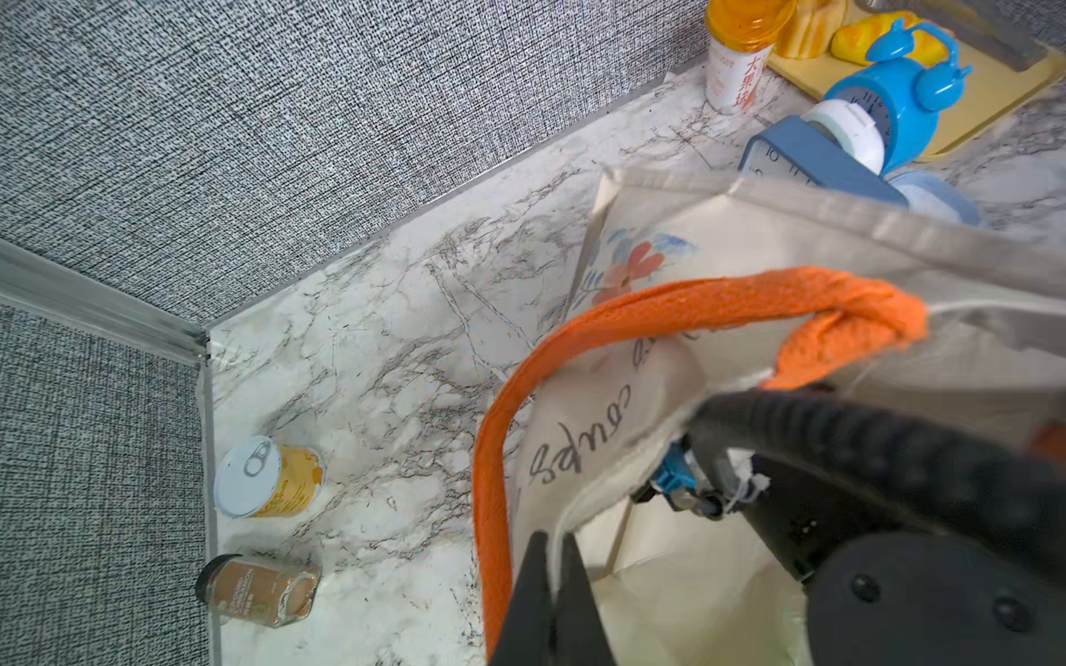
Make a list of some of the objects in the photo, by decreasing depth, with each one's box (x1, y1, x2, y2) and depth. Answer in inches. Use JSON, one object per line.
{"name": "yellow toy food", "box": [831, 11, 948, 67], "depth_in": 18.9}
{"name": "yellow tin can", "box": [214, 436, 325, 518], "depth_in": 14.7}
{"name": "blue alarm clock", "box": [826, 19, 972, 174], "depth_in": 13.8}
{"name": "brown spice jar", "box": [195, 554, 320, 627], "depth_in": 13.7}
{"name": "blue alarm clock", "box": [739, 115, 907, 208], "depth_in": 13.2}

